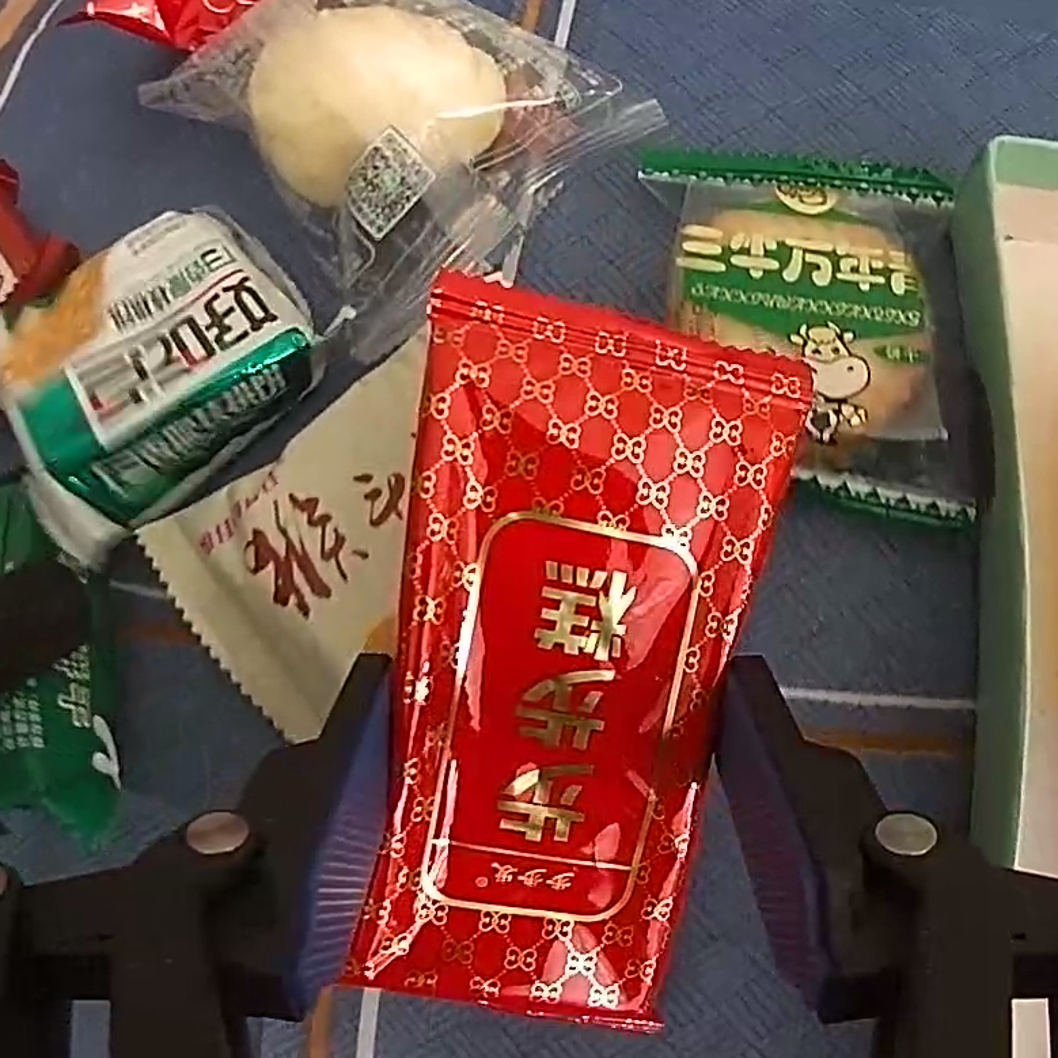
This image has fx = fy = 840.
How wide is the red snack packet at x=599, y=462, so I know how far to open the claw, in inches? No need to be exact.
2 inches
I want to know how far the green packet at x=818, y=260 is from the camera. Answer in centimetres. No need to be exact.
14 centimetres
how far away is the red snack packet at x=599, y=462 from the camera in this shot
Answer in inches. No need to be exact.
4 inches
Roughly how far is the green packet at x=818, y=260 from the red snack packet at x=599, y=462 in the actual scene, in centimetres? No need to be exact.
6 centimetres
